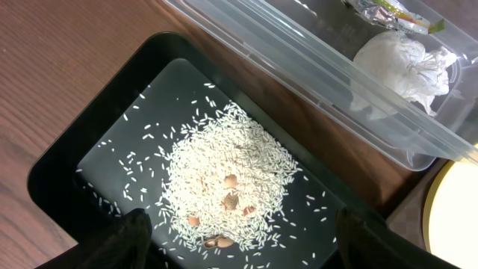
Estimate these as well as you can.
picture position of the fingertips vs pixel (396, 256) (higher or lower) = higher
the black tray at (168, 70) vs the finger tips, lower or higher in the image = higher
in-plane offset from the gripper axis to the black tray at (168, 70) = left by 3 in, up by 1 in
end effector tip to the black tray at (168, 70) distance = 7 in
